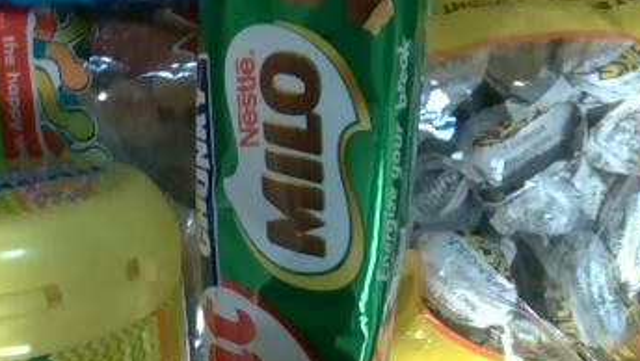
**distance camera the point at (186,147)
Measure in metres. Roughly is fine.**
0.13 m

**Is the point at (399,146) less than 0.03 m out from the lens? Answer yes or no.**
no

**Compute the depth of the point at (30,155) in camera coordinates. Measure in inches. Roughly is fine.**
5 in

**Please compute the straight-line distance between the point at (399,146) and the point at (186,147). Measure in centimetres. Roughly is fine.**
7 cm

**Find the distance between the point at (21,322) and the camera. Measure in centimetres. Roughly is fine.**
8 cm

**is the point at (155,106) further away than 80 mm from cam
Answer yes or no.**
yes

